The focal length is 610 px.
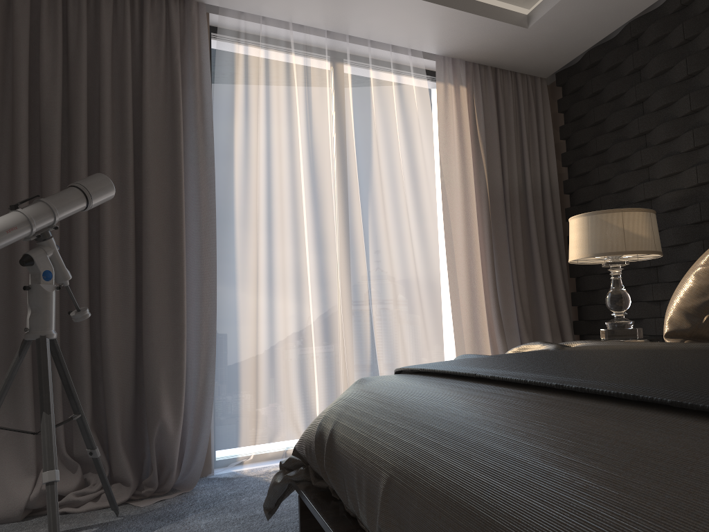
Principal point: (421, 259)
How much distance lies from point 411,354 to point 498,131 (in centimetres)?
165

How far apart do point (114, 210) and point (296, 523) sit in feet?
5.58

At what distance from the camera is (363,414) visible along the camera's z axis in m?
1.52

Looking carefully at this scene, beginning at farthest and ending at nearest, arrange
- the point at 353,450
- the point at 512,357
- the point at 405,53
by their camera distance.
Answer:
the point at 405,53 → the point at 512,357 → the point at 353,450

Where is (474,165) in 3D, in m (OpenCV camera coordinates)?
(0.36, -0.64, 4.11)

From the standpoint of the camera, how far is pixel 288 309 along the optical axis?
339 centimetres

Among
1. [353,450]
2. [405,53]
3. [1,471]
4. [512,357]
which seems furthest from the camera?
[405,53]

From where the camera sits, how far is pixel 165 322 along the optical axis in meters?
2.90

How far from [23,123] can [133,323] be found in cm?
102

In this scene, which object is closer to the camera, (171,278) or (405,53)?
(171,278)

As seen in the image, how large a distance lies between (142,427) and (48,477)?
92 cm

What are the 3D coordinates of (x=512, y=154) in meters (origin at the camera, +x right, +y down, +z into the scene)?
(0.64, -0.74, 4.30)

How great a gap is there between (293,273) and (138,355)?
90cm

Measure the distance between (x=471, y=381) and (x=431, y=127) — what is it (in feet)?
9.34

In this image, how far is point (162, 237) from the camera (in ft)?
9.76

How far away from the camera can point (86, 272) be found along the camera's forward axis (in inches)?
110

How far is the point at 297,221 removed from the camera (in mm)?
3427

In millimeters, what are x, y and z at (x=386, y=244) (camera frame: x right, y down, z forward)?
(-217, -96, 3717)

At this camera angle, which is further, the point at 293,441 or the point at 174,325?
the point at 293,441

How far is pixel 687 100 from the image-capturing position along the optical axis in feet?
10.8

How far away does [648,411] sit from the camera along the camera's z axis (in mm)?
877

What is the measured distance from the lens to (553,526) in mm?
715

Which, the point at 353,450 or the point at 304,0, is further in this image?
the point at 304,0
